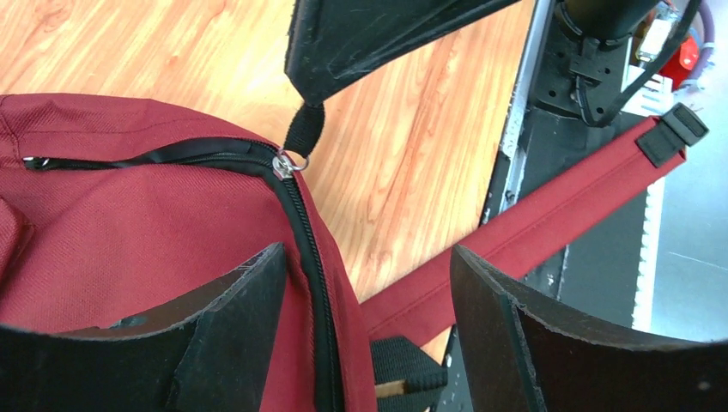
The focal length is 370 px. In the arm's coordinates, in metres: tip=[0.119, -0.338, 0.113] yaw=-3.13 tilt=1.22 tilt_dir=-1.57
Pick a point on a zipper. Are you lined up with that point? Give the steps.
Zipper: at (303, 227)
Spot straight below the gripper: (360, 286)
Gap right in the picture ≈ -0.026 m
Gap up in the picture ≈ 0.008 m
Picture right, in the arm's axes = (cos(yaw), sin(yaw)) = (cos(-3.13), sin(-3.13)) = (-1.000, -0.012)
Picture up, in the arm's axes = (-sin(yaw), cos(yaw)) = (0.012, -1.000)
Move = gap right × picture right + gap up × picture up = -0.026 × (-1.000, -0.012) + 0.008 × (0.012, -1.000) = (0.026, -0.008) m
New position = tip + move = (0.119, -0.338) + (0.026, -0.008) = (0.145, -0.346) m
Distance to move = √(0.026² + (-0.008)²) = 0.027 m
Lined up (within 0.02 m)? 0.027 ≥ 0.02, so no
